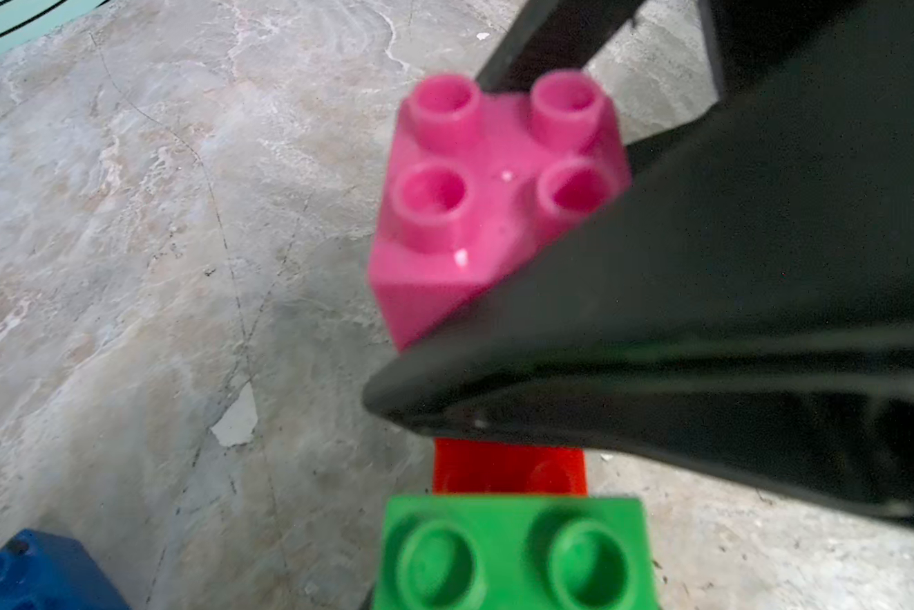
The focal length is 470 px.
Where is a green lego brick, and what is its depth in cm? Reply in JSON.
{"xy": [455, 609], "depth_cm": 5.0}
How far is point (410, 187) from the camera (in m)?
0.06
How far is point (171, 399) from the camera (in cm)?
16.7
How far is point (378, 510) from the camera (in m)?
0.14
